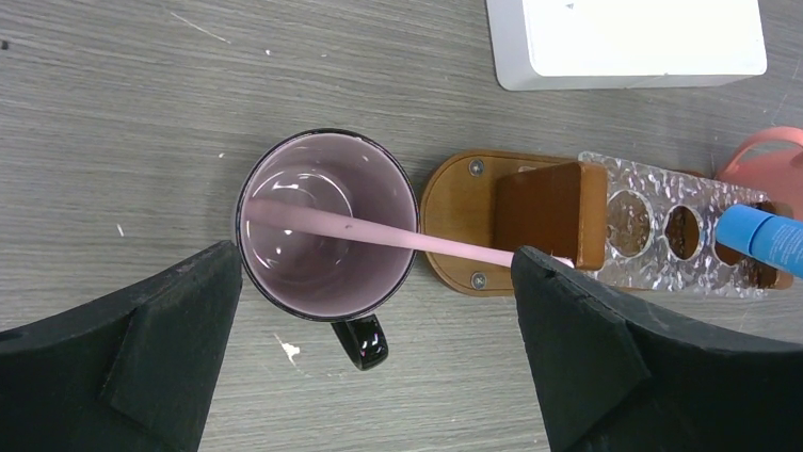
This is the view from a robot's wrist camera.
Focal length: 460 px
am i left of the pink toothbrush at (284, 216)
no
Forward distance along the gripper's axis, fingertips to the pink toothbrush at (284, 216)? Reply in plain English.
Along the gripper's pointing direction, the pink toothbrush at (284, 216) lies ahead of the fingertips by 2.5 inches.
